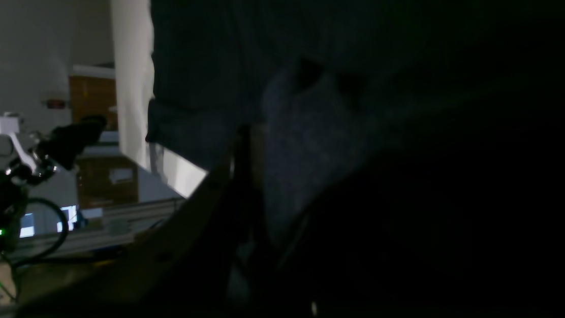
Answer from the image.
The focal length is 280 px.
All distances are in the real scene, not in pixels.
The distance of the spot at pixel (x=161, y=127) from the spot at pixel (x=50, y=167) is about 0.179 m.
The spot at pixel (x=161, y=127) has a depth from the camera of 0.460 m.
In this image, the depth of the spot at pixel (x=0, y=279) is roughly 0.385 m.
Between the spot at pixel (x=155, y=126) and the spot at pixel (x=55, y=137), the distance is 0.152 m.
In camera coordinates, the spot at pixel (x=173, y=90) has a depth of 0.426 m.
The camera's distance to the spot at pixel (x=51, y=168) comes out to 0.419 m.
